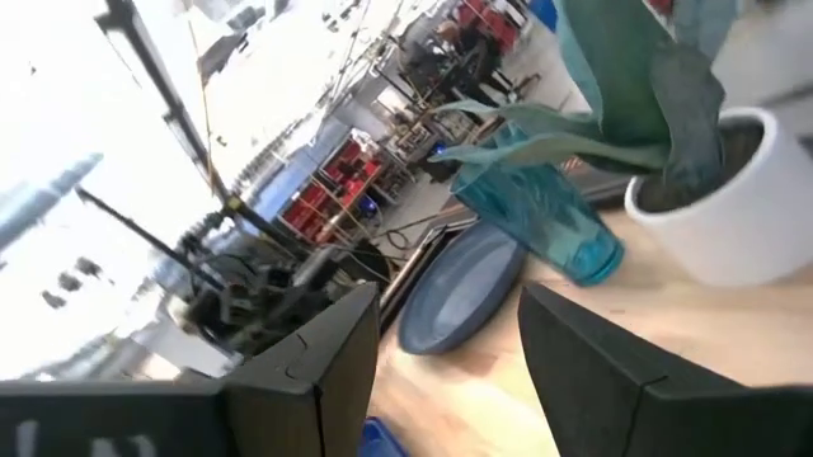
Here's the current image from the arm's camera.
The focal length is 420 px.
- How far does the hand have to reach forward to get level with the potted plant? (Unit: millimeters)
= 144
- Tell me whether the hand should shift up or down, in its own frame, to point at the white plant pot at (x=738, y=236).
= down
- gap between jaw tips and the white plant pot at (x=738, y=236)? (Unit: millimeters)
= 233
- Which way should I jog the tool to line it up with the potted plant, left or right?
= right
